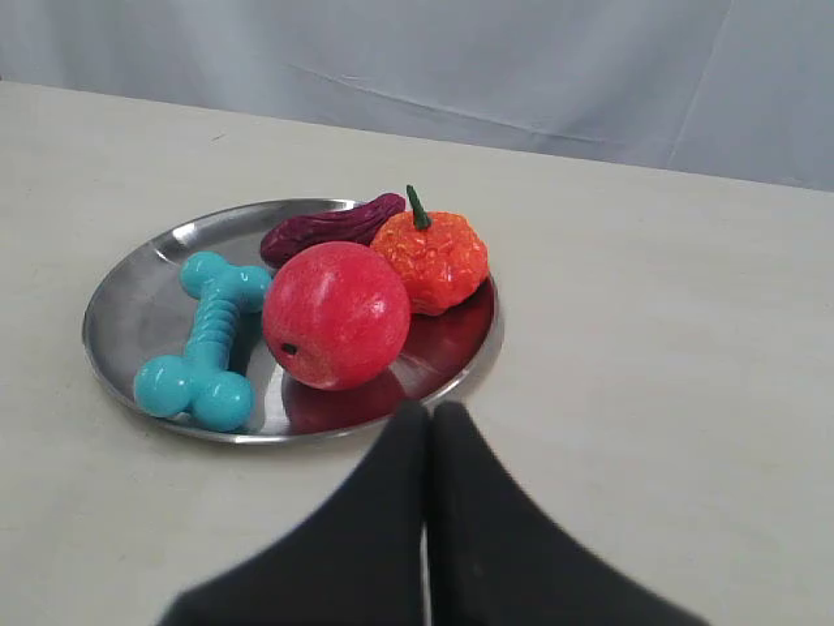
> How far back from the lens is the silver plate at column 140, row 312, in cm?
~42 centimeters
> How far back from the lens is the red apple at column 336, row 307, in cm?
~33 centimeters
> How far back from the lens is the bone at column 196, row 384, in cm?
~33 centimeters
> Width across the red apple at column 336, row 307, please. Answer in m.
~0.08 meters
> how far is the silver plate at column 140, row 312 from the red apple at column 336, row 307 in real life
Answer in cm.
~17 centimeters
